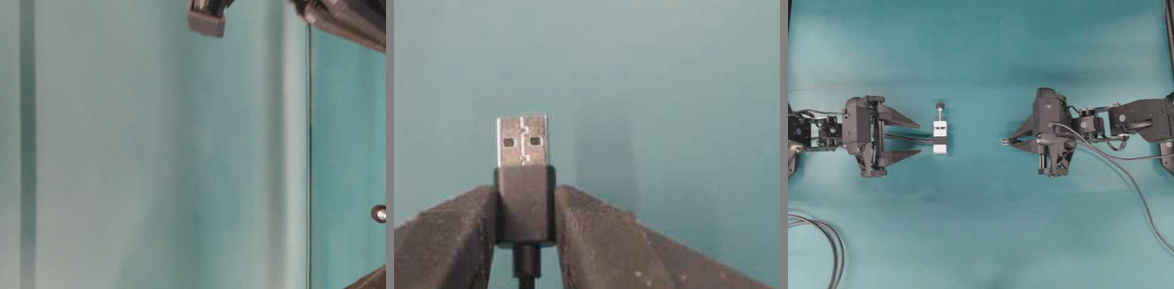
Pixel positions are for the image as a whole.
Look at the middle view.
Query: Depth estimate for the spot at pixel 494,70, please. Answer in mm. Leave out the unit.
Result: 215
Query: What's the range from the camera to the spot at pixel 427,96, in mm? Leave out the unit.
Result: 211
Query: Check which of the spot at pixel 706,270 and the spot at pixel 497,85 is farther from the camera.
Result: spot at pixel 497,85
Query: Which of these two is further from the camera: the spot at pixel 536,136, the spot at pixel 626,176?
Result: spot at pixel 626,176
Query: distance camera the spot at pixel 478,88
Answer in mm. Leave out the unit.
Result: 213
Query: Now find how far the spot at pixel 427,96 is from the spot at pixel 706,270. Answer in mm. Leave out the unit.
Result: 132
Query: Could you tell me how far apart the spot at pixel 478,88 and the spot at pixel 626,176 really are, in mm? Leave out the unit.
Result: 49
